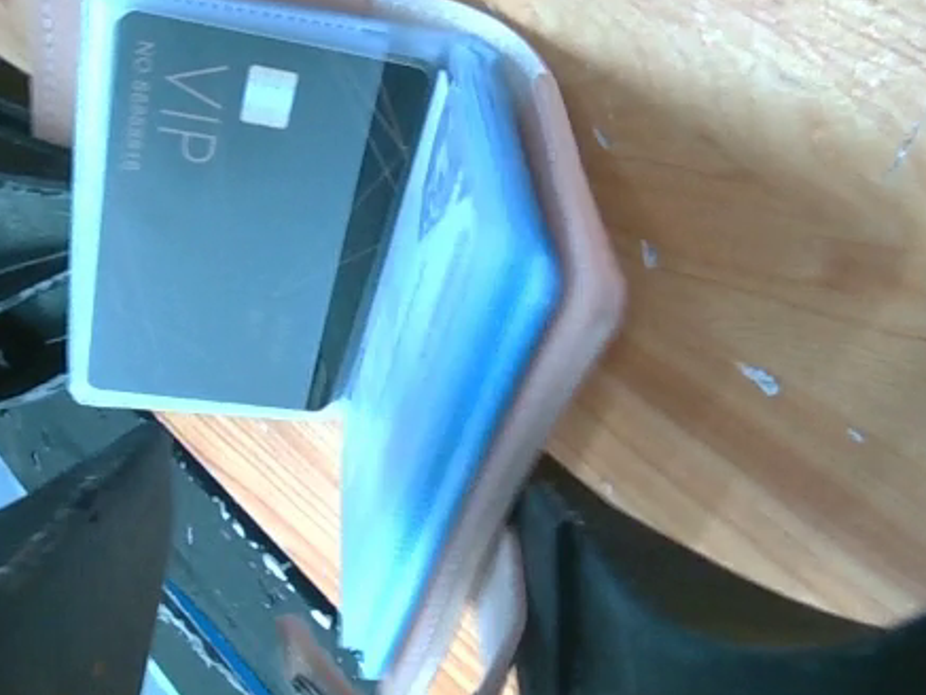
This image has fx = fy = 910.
Input: In the wrist camera image, which vertical direction is the silvery grey credit card at (261, 123) from the blue strip at (210, 636)? Reply with down or up.
Output: Up
Input: Against the silvery grey credit card at (261, 123) as a reference, what is the depth of the blue strip at (210, 636) relative to the camera? Answer farther or closer.
Output: Farther
Input: Which side of the frame must the blue strip at (210, 636) be shifted toward so it is in line with the gripper?
Output: Right
Input: In this wrist photo, which way must the silvery grey credit card at (261, 123) be shifted sideways to sit at the horizontal centre?
Output: Right
